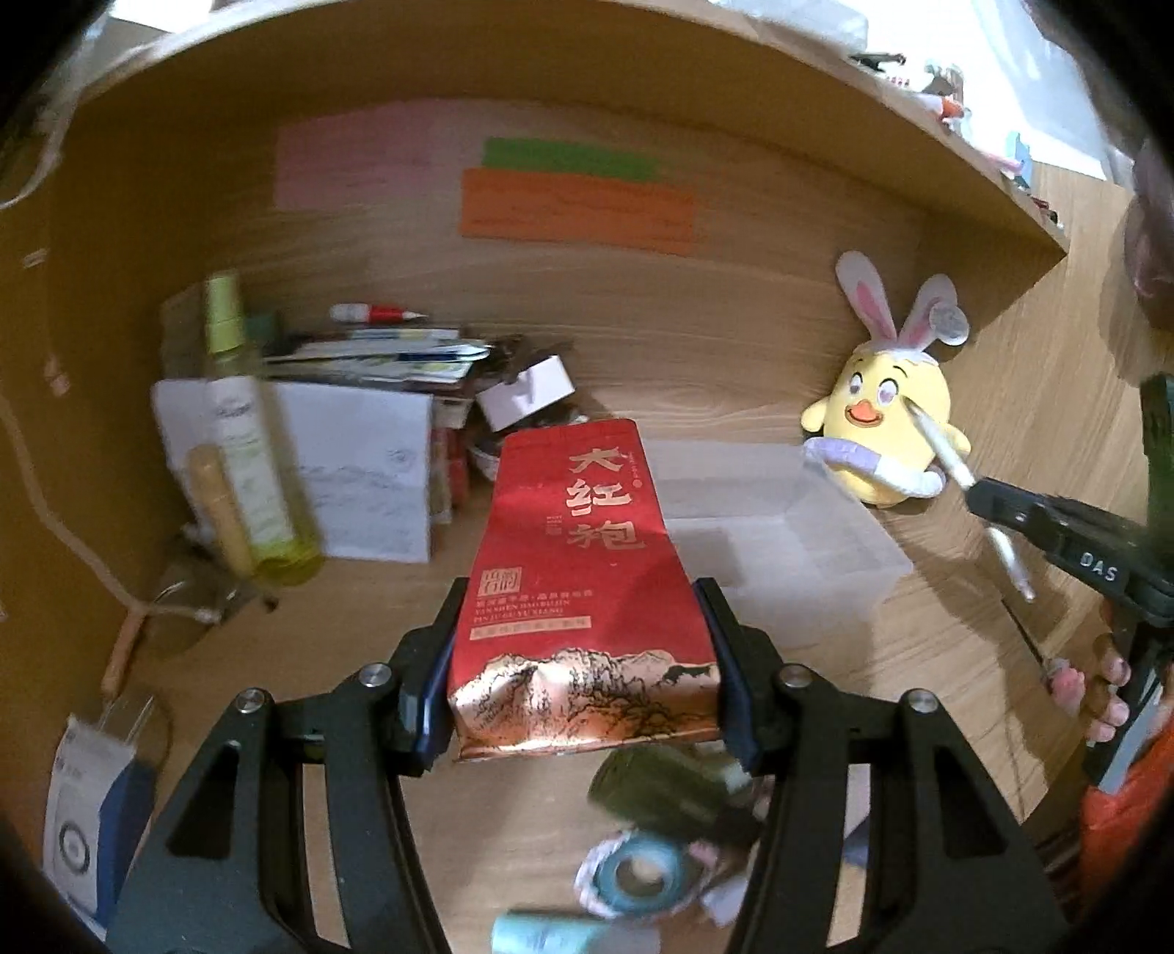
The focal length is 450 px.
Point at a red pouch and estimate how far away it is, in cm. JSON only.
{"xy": [580, 573], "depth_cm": 10.3}
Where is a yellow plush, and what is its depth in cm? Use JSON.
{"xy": [888, 434], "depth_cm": 37.5}
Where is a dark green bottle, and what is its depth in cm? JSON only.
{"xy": [668, 789], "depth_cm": 16.8}
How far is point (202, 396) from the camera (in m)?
0.192
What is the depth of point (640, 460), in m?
0.151
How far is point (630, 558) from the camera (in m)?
0.108
